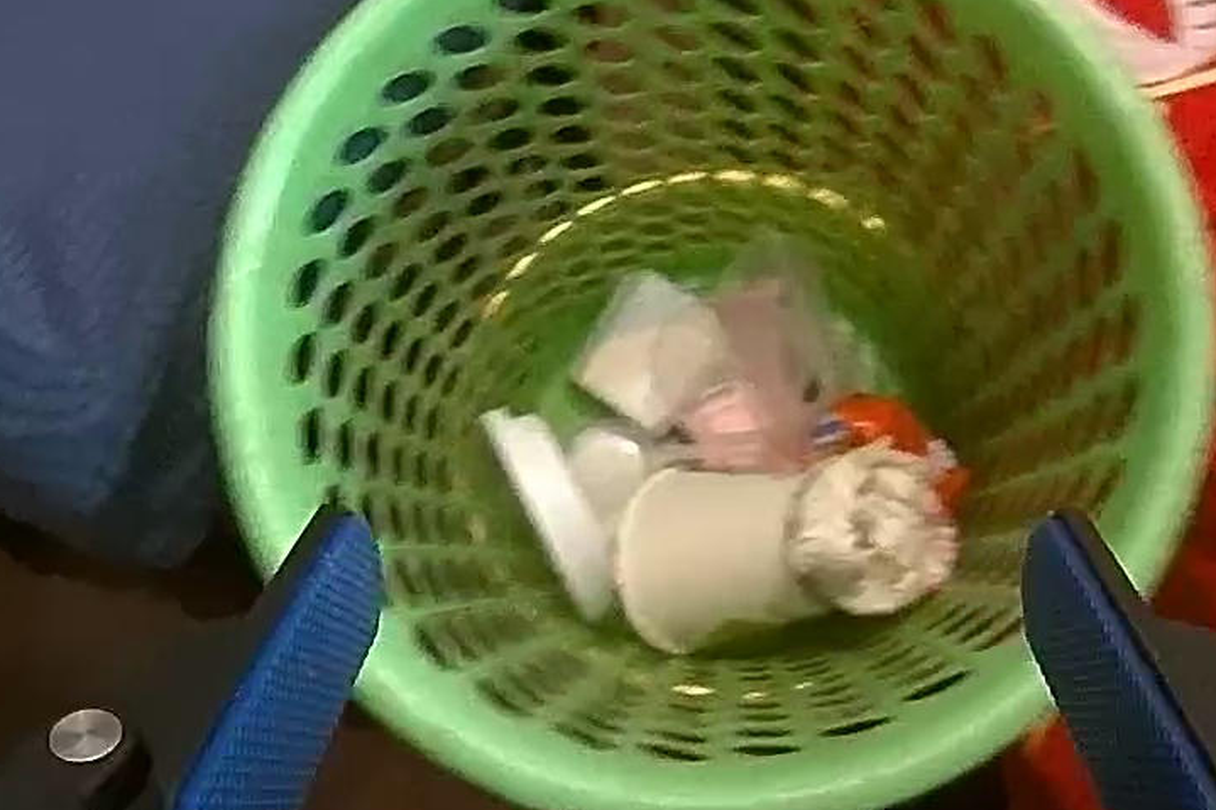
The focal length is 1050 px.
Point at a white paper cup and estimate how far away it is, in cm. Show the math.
Location: (699, 550)
Edges: (705, 472), (719, 629)
Size in the image = √((719 − 705)² + (629 − 472)²) = 158 px
Physical size ≈ 6.2 cm
Distance = focal length × physical size / size in the image = 1050 × 6.2 / 158 = 41.2 cm
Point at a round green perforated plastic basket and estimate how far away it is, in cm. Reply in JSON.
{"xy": [662, 61], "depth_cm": 37.3}
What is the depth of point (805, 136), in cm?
41.2
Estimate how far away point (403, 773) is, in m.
0.586
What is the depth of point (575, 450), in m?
0.468
